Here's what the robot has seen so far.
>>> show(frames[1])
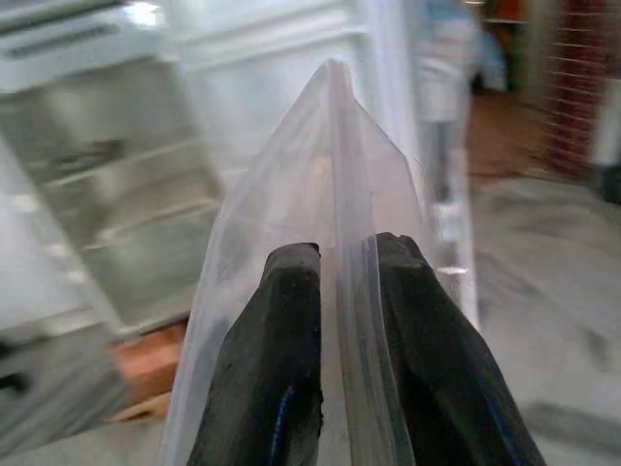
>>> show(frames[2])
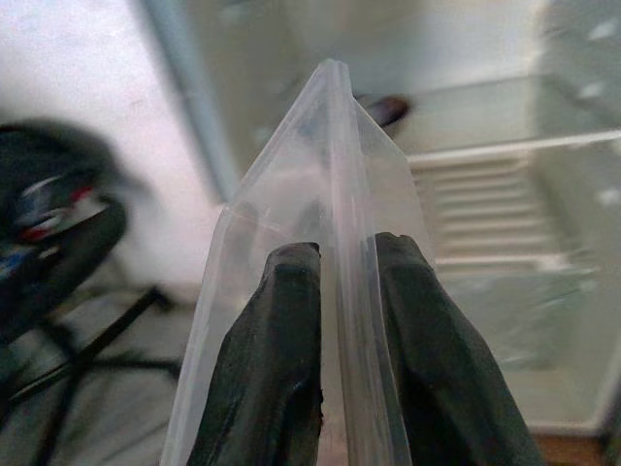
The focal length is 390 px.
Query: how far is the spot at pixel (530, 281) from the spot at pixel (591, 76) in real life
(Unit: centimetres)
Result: 24.3
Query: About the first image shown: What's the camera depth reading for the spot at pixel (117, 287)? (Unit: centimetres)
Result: 101.7
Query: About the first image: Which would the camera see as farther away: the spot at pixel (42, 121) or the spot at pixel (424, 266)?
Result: spot at pixel (42, 121)
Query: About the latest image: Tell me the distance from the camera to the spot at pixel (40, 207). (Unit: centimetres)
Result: 83.1
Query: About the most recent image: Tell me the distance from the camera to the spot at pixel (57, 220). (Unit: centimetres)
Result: 84.2
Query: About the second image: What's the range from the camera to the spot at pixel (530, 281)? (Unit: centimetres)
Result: 47.6
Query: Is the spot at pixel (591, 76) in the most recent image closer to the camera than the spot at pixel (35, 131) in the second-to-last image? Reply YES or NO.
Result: YES.
